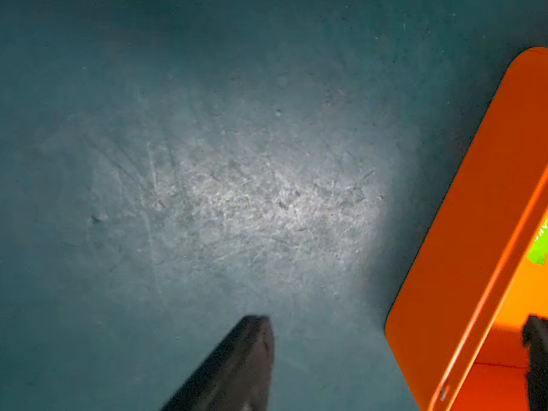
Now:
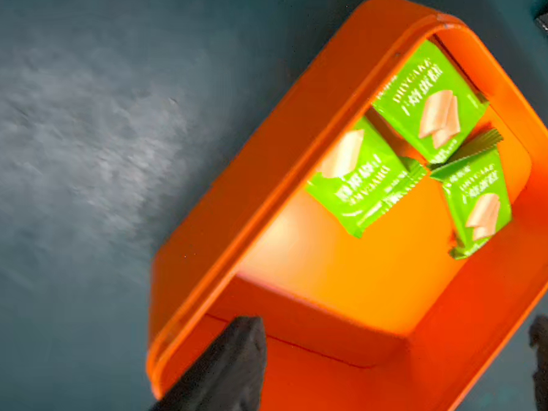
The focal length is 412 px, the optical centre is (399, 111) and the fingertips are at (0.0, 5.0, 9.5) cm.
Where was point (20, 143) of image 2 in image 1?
[285, 265]
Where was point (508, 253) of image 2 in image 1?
out of view
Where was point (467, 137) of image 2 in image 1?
out of view
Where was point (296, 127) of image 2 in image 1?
[492, 196]
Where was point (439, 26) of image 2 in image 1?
out of view
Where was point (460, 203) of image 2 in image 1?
out of view
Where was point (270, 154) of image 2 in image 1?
[473, 224]
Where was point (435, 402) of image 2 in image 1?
out of view
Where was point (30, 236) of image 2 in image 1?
[300, 331]
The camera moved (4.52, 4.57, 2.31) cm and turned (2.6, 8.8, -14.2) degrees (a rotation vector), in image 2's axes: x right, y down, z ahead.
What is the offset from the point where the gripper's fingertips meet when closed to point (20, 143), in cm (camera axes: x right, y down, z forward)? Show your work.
In image 1: (285, 265)
Lens distortion: small
With the camera's turn undone = (285, 265) rotated by (-2.6, -8.8, 14.2) degrees = (171, 254)
Shift in x = 171 - 20 = 151 px
Pixels from centre = 171 - 399 = -228 px
Depth = (focal length * move right - pixels from centre * move ahead) / shift = (412 * 4.52 - (-228) * 2.31) / 151 = (1862.24 - (-526.68)) / 151 = 2388.92 / 151 = 15.8 cm
Right of the camera = (x - centre x) * depth / focal length = (20 - 399) * 15.8 / 412 = -14.5 cm
Down from the camera = (y - centre y) * depth / focal length = (143 - 111) * 15.8 / 412 = 1.2 cm
Offset = (right, down, depth) - fingertips = (-14.5, 1.2, 15.8) - (0.0, 5.0, 9.5) = (-14.5, -3.8, 6.3) cm
Between the fingers? no
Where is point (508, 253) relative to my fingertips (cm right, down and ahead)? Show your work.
In image 1: out of view, so can't triangulate
Estimated depth: about 27.0 cm
Right of the camera: about 7.1 cm
Down from the camera: about 8.7 cm
Offset = (right, down, depth) - fingertips = (7.1, 8.7, 27.0) - (0.0, 5.0, 9.5) = (7.1, 3.7, 17.5) cm
Between the fingers? no
